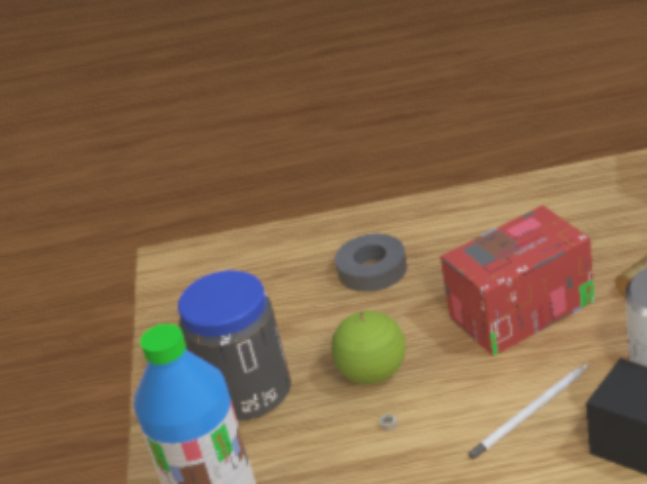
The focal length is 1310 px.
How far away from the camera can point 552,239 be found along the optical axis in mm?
1135

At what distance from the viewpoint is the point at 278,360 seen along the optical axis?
1112 millimetres

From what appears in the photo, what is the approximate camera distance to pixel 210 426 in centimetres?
96.3

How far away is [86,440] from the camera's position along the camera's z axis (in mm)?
2414

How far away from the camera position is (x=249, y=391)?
1102 mm

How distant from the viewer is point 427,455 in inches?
41.53

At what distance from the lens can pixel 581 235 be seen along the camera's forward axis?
1132 mm
